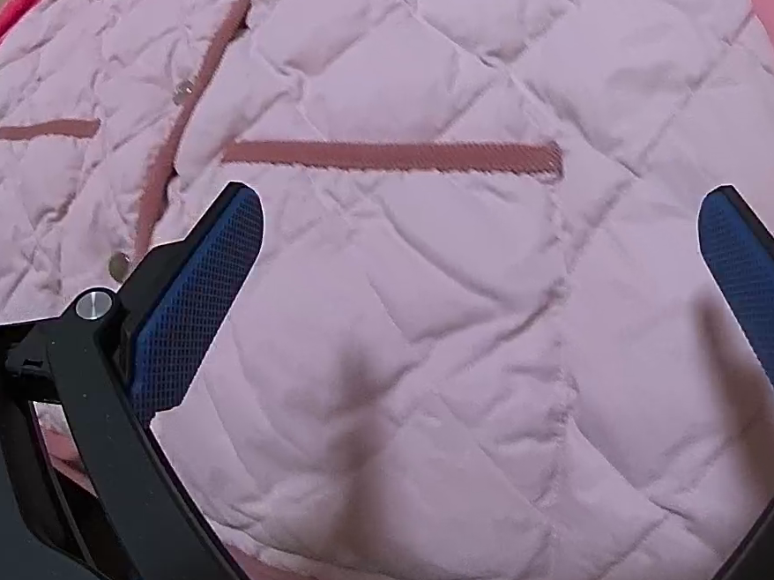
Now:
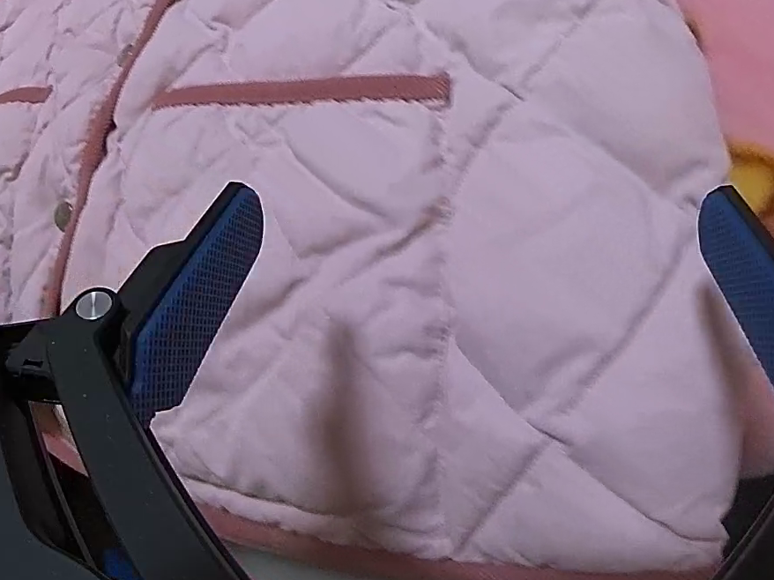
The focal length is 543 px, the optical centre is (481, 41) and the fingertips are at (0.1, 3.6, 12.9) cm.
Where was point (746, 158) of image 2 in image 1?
out of view
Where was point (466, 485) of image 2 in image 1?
[582, 557]
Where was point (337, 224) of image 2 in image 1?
[451, 308]
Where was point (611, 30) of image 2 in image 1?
[725, 103]
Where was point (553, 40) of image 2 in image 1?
[668, 113]
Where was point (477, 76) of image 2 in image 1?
[591, 149]
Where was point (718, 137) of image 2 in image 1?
out of view
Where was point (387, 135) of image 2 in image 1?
[499, 212]
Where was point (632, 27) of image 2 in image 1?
[746, 101]
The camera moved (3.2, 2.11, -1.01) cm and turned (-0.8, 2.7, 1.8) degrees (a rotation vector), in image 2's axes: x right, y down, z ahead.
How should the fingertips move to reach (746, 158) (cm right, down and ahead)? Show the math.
Same point in image 1: out of view, so can't triangulate
Depth by eye ≈ 17.9 cm
Right of the camera ≈ 9.7 cm
Down from the camera ≈ 4.3 cm
From the fingertips = (right, down, depth) - fingertips = (9.7, 4.3, 17.9) - (0.1, 3.6, 12.9) = (9.6, 0.7, 5.0) cm
Between the fingers? no
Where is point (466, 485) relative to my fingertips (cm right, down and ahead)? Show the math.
Same point in image 1: (582, 557)
Lens distortion: too large to triangulate
Depth by eye ≈ 11.0 cm
Right of the camera ≈ -0.4 cm
Down from the camera ≈ 12.0 cm
From the fingertips = (right, down, depth) - fingertips = (-0.4, 12.0, 11.0) - (0.1, 3.6, 12.9) = (-0.5, 8.4, -1.9) cm
Between the fingers? no
